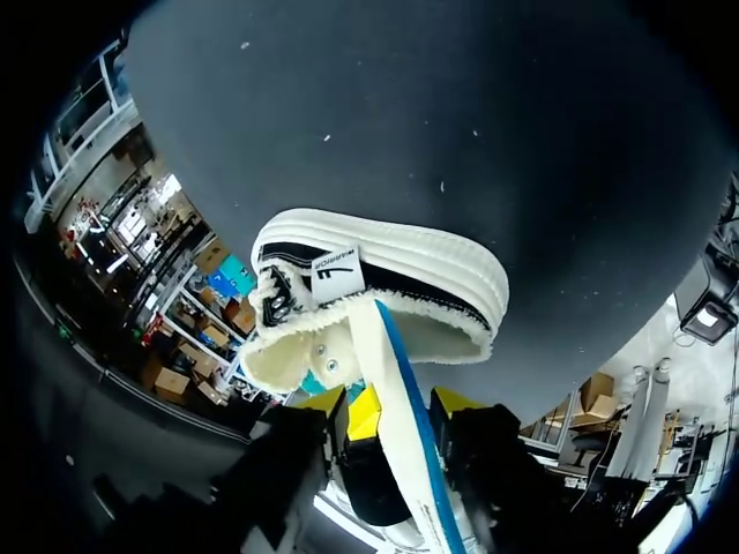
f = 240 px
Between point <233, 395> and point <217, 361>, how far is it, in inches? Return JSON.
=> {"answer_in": 44.2}
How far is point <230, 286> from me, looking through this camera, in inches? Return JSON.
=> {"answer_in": 52.5}
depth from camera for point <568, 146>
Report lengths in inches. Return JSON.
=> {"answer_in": 2.4}
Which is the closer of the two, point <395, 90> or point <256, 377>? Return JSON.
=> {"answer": "point <395, 90>"}
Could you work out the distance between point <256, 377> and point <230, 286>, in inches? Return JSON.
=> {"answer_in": 58.6}
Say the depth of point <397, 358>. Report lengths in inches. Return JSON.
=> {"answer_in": 4.4}
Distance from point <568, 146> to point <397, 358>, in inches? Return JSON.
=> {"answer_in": 4.8}
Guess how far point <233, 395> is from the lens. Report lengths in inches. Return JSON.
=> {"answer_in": 119.3}
